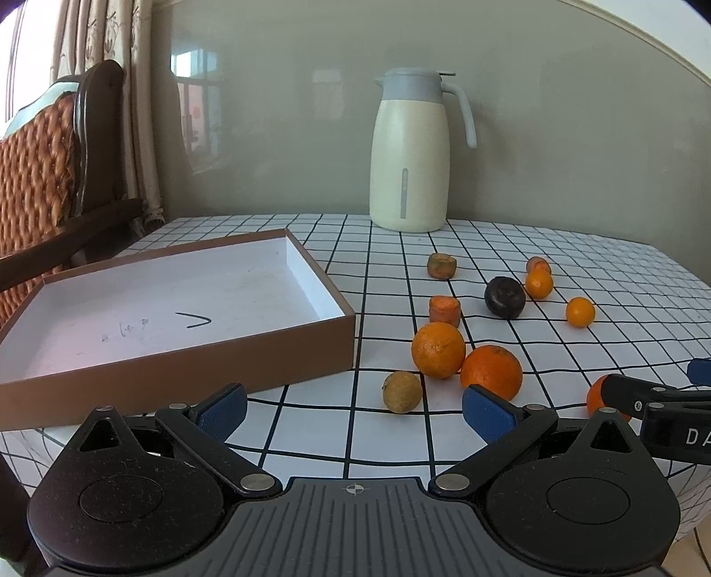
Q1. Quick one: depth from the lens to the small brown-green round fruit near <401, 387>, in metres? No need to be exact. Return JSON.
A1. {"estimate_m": 0.19}

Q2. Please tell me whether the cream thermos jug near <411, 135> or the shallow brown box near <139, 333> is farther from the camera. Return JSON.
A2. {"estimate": "cream thermos jug"}

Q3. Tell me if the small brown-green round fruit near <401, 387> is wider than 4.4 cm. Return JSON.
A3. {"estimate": false}

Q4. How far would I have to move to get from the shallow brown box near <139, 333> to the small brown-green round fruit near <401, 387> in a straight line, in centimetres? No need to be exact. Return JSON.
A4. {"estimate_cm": 24}

